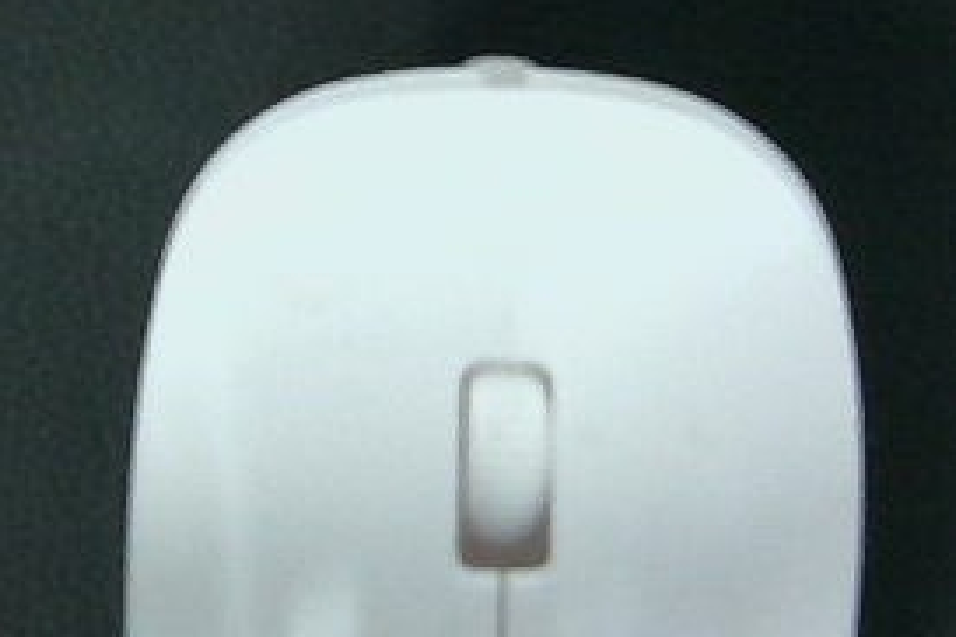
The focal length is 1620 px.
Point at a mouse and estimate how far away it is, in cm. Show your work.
Position in the image: (492, 554)
Endpoints: (131, 497), (860, 561)
Span in the image = √((860 - 131)² + (561 - 497)²) = 732 px
Physical span ≈ 5.8 cm
Distance = focal length × physical span / span in the image = 1620 × 5.8 / 732 = 12.8 cm
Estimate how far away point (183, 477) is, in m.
0.127
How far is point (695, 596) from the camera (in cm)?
12.8
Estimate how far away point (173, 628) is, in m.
0.128
